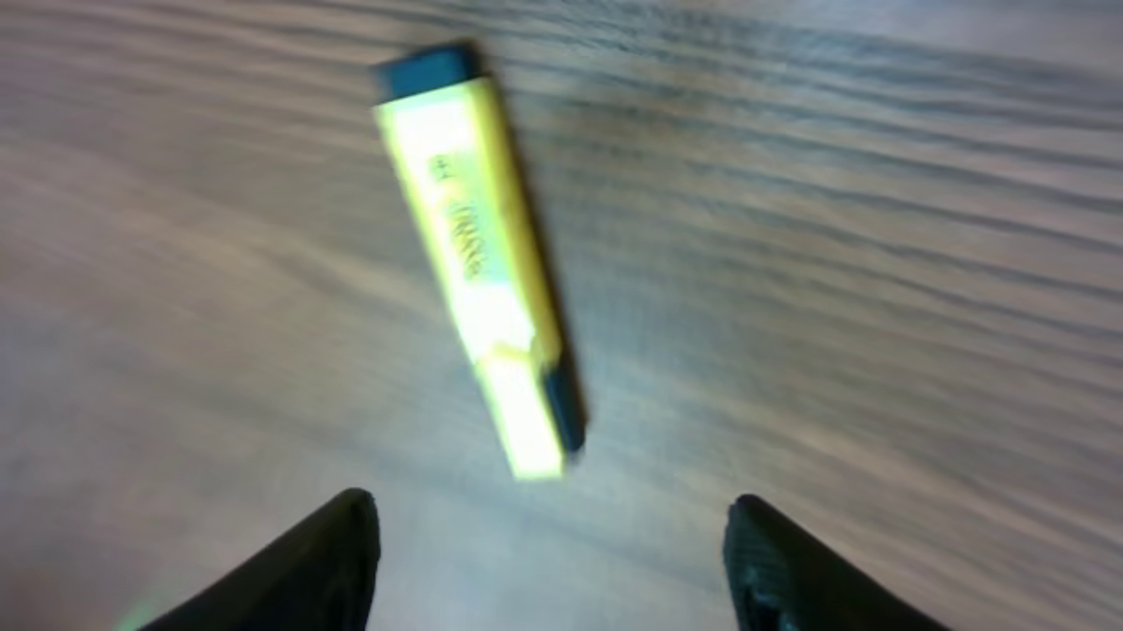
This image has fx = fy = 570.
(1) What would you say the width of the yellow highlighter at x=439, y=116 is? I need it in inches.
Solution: Just about 1.0 inches.
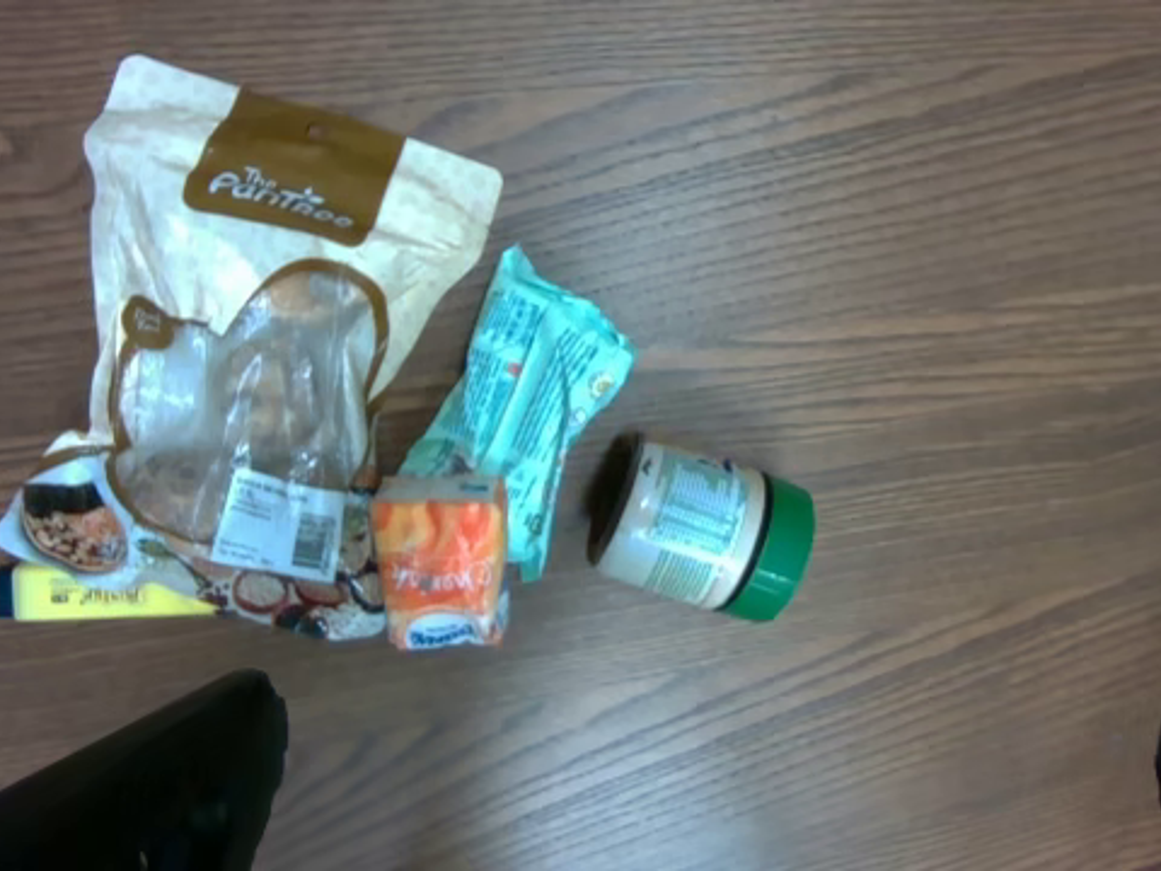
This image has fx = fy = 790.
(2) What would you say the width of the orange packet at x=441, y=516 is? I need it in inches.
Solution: Just about 2.0 inches.
